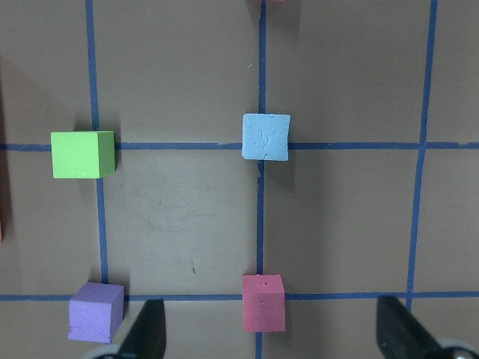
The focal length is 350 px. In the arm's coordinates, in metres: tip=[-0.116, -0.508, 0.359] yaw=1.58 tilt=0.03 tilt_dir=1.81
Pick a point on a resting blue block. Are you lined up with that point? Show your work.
Resting blue block: at (265, 131)
Spot straight below the gripper: (245, 193)
Offset right in the picture: about 0.026 m
Offset up in the picture: about 0.091 m
Picture right, in the arm's axes = (cos(yaw), sin(yaw)) = (cos(1.58), sin(1.58)) = (-0.009, 1.000)
Picture up, in the arm's axes = (-sin(yaw), cos(yaw)) = (-1.000, -0.009)
Move = offset right * picture right + offset up * picture up = 0.026 * (-0.009, 1.000) + 0.091 * (-1.000, -0.009) = (-0.091, 0.025) m
Target = tip + move = (-0.116, -0.508) + (-0.091, 0.025) = (-0.207, -0.483) m
Distance to move = sqrt((-0.091)^2 + 0.025^2) = 0.094 m
Lined up (within 0.02 m)? 0.094 >= 0.02, so no
